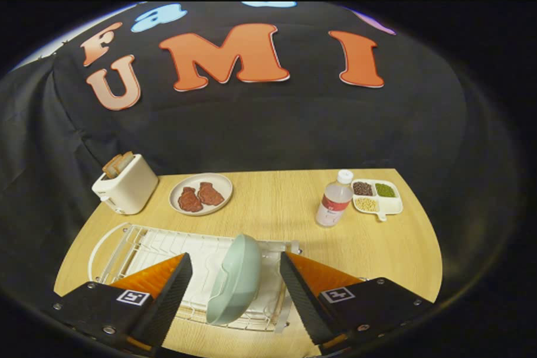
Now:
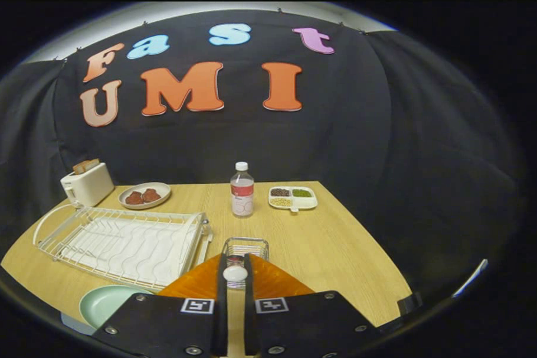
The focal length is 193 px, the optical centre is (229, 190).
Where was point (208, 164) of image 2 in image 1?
[271, 146]
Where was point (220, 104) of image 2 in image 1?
[285, 74]
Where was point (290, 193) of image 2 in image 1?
[374, 190]
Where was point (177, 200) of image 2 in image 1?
[243, 198]
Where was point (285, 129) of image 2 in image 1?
[364, 105]
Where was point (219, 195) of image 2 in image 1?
[293, 189]
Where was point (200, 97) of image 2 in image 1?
[255, 65]
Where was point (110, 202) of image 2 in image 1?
[158, 204]
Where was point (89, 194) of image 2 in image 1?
[131, 199]
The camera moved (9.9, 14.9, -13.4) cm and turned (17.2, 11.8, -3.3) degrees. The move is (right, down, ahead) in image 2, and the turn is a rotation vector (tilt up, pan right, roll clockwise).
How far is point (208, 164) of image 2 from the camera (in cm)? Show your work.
Match in image 1: (271, 146)
Lens distortion: too large to triangulate
Estimated depth ≈ 77.6 cm
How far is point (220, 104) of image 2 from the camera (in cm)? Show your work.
Match in image 1: (285, 74)
Lens distortion: too large to triangulate
Estimated depth ≈ 66.7 cm
